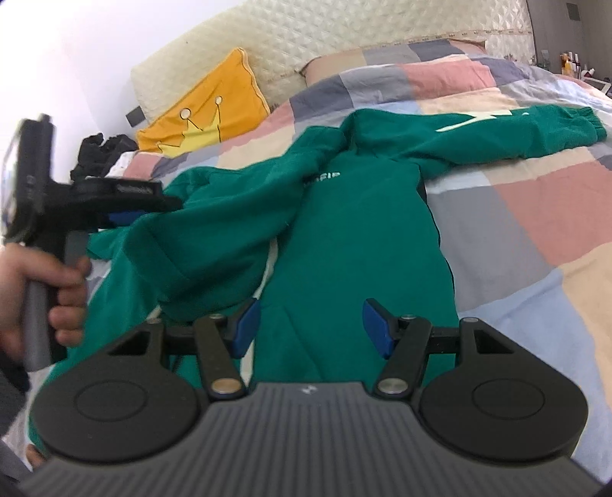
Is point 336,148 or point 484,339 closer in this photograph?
point 484,339

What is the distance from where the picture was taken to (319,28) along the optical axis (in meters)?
0.834

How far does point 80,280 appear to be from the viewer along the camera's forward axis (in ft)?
0.585

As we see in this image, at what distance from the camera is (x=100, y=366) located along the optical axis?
1.99 inches

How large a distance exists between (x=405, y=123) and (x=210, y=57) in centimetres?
92.7

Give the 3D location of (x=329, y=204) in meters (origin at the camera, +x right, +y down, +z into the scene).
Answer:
(0.023, -0.032, 0.316)

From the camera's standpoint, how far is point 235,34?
0.862 meters

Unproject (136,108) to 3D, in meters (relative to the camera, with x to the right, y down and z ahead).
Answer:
(-0.936, -0.667, 1.163)

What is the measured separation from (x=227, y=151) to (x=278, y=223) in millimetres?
533

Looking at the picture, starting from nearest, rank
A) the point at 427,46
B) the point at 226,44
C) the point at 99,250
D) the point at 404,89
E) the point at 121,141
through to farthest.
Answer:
1. the point at 99,250
2. the point at 404,89
3. the point at 427,46
4. the point at 226,44
5. the point at 121,141

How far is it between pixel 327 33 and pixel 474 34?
593mm

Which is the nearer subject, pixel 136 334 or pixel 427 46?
pixel 136 334

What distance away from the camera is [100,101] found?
3.686 feet

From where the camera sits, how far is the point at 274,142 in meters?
0.660

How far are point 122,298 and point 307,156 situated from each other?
1.138 ft

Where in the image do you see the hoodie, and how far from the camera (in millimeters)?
(355, 237), 261 millimeters

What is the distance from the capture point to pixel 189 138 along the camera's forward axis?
917 millimetres

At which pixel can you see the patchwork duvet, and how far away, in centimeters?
(536, 214), 24.5 centimeters

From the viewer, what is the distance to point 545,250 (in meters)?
0.205
